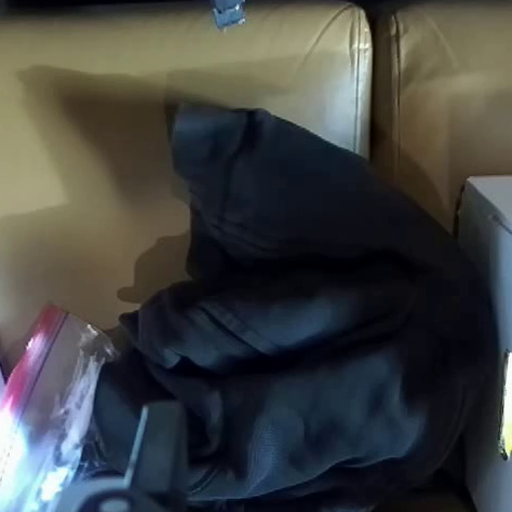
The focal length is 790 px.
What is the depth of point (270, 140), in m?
0.711
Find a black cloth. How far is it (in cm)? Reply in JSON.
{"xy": [318, 347], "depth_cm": 74.0}
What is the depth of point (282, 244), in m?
0.736
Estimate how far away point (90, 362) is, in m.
0.839
